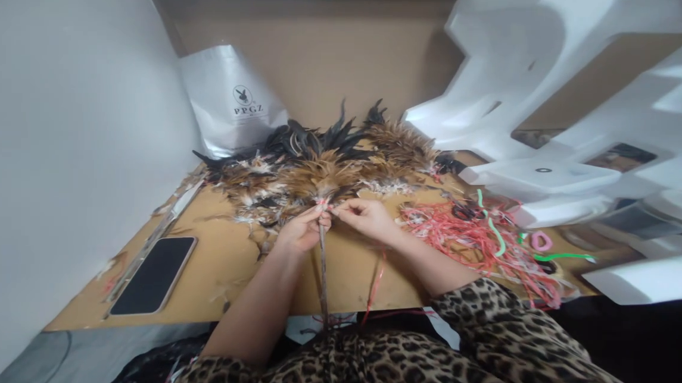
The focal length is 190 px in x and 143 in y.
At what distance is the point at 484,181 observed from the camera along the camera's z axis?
0.517m

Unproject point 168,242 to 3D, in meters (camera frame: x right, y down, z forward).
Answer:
(-0.380, 0.149, 0.381)

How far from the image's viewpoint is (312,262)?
1.176 ft

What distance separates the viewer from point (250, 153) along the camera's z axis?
22.76 inches

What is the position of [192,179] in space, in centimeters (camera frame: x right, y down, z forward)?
(-44.0, -4.5, 51.7)

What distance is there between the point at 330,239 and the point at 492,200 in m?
0.441

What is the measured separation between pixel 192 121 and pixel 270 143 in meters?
0.221

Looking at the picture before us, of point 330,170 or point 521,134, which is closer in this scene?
point 330,170

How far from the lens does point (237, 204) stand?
43.7 cm

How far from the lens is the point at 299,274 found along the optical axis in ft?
0.955

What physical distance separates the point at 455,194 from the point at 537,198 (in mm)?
144

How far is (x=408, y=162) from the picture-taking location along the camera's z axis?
1.967ft

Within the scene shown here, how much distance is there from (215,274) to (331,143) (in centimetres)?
39.8

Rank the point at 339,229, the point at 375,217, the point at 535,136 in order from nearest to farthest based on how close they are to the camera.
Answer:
1. the point at 375,217
2. the point at 339,229
3. the point at 535,136

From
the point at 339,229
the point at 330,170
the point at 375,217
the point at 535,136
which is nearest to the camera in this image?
the point at 375,217

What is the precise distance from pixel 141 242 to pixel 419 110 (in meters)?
1.021

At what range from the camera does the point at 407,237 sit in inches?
11.39

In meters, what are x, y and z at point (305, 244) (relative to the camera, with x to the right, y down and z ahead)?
(-0.058, 0.114, 0.303)

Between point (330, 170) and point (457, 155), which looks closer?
point (330, 170)

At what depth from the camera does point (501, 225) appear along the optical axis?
18.02 inches

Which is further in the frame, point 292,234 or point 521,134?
point 521,134

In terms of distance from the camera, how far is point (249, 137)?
556 millimetres

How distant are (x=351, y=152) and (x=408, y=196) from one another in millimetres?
255
